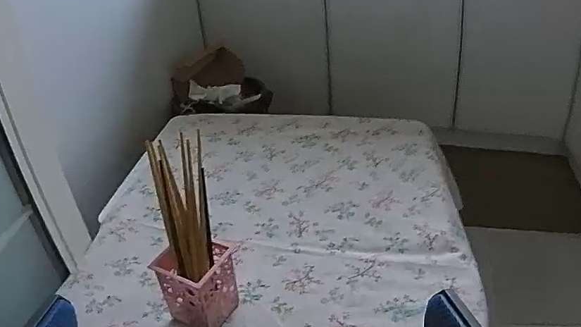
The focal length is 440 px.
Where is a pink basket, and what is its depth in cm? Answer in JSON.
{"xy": [202, 305], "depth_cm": 48.8}
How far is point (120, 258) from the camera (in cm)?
65.2
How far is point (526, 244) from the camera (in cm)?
95.5
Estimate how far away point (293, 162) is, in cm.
81.8
